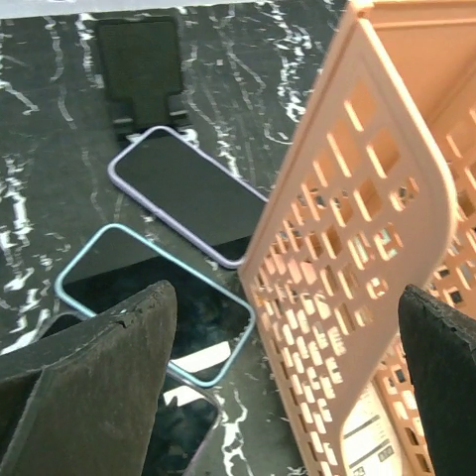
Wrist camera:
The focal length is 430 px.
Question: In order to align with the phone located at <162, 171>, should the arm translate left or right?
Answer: left

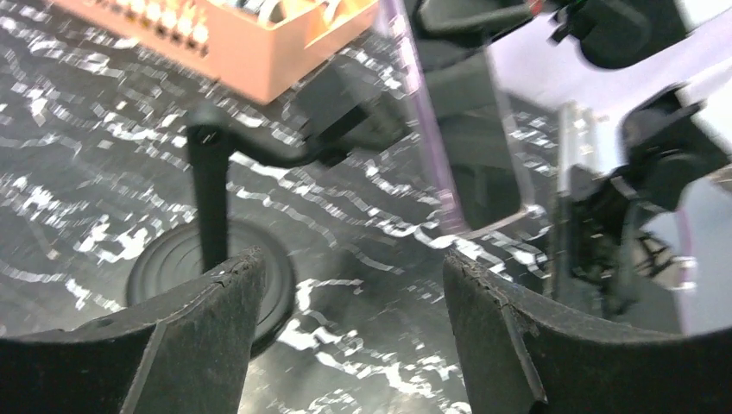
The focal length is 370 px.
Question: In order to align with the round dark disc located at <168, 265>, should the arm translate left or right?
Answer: left

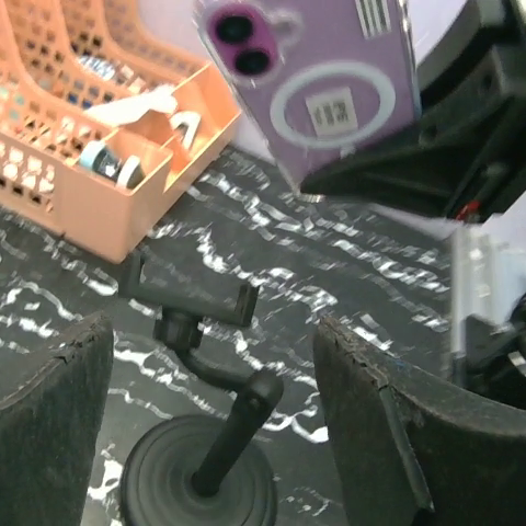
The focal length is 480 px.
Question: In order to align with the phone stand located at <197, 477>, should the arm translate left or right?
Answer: left

